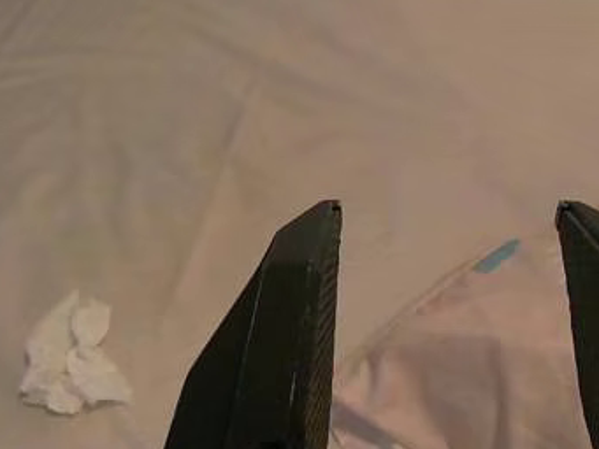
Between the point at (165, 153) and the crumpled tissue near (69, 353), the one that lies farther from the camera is the point at (165, 153).
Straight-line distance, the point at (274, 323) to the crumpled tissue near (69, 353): 425 mm.
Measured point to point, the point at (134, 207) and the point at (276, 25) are 300 mm apart.
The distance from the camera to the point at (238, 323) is 85 mm.
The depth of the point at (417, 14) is 784 mm.
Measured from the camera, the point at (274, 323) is 83 mm away.
